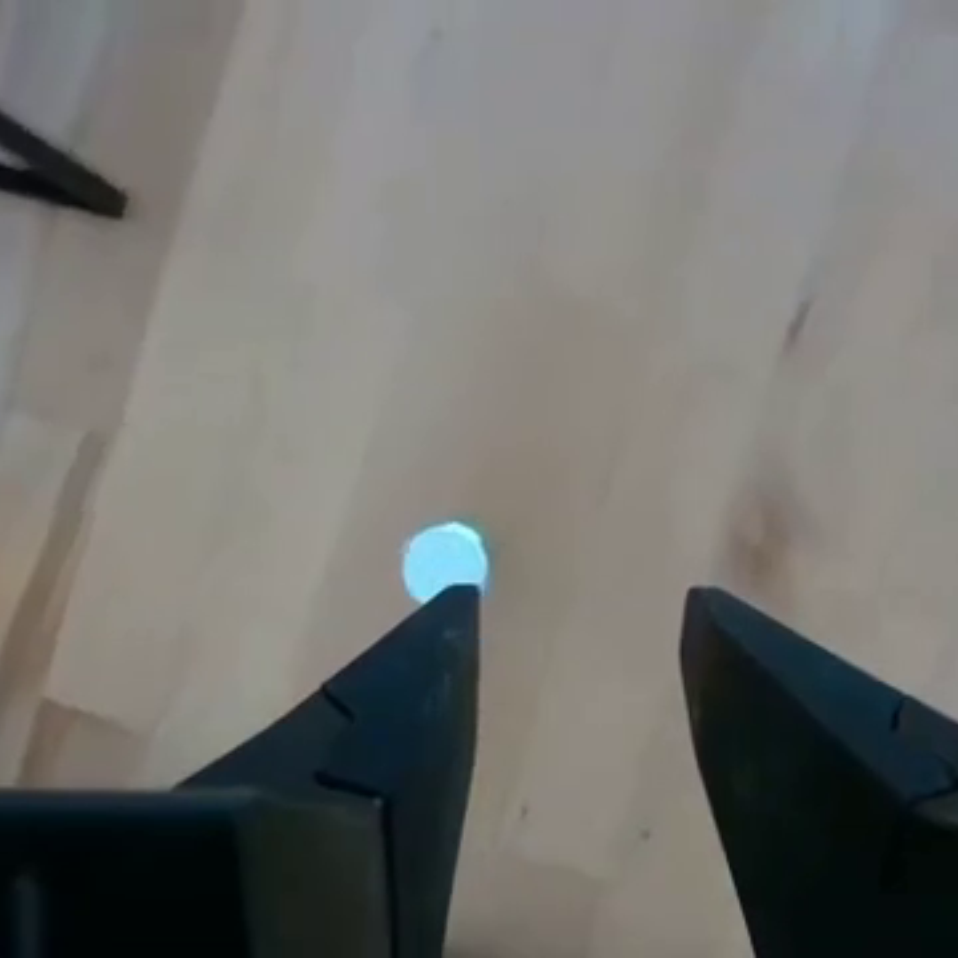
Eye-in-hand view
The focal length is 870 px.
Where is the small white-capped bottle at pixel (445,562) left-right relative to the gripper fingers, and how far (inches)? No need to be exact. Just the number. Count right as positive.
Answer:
-1
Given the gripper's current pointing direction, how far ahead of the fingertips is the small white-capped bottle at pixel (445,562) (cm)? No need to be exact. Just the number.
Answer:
15
